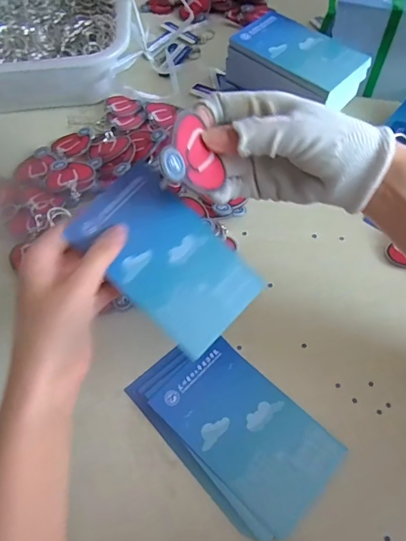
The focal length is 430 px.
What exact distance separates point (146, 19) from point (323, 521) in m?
0.69

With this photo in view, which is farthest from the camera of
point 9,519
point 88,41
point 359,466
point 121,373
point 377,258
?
point 88,41

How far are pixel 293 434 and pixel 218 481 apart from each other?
6.5cm

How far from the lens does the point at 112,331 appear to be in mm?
363

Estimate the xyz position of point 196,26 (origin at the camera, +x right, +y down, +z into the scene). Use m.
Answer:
(-0.009, -0.358, 0.636)

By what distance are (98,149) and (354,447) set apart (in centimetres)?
38.9

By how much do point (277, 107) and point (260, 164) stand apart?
0.04 m

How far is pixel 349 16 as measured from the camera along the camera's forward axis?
0.48m

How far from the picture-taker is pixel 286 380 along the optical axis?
34.9cm

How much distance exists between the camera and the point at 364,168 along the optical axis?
0.915 feet

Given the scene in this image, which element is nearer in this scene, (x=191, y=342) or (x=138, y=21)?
(x=191, y=342)

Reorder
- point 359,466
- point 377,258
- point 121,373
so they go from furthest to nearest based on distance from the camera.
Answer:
1. point 377,258
2. point 121,373
3. point 359,466

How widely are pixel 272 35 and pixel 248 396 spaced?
392 millimetres

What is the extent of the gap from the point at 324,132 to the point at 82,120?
0.36 meters

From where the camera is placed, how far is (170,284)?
0.32m

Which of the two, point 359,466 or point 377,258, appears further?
point 377,258

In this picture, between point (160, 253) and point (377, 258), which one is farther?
point (377, 258)

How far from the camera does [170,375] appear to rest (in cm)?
35.3

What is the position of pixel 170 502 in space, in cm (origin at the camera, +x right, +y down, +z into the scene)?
(-2.3, 16.6, 31.0)

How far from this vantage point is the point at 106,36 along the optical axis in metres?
0.53

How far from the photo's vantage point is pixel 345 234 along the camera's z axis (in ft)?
1.40

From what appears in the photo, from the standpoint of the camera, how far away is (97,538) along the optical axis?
0.30 m

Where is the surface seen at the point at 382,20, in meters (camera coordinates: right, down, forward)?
(0.195, -0.272, 0.471)
